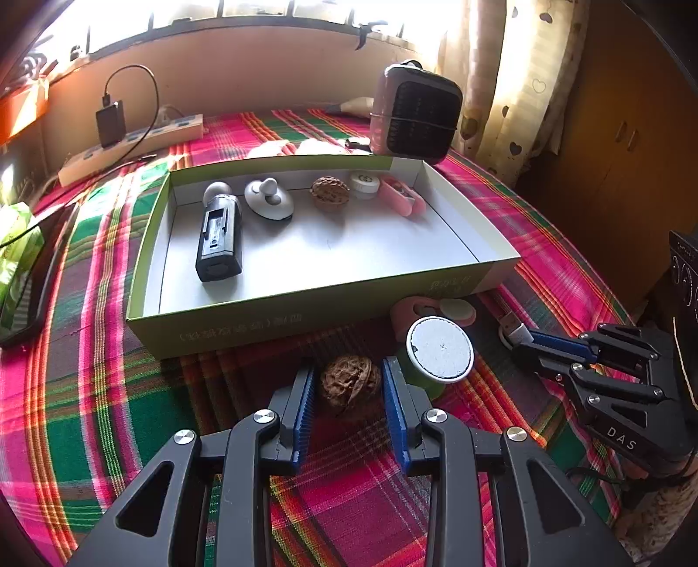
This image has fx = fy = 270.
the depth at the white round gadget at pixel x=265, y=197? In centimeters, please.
17.7
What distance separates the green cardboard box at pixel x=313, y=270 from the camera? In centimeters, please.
16.8
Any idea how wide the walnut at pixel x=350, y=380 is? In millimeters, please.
26
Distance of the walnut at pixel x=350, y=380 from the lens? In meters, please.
0.105
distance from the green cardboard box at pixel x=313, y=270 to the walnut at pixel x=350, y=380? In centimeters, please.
8.4
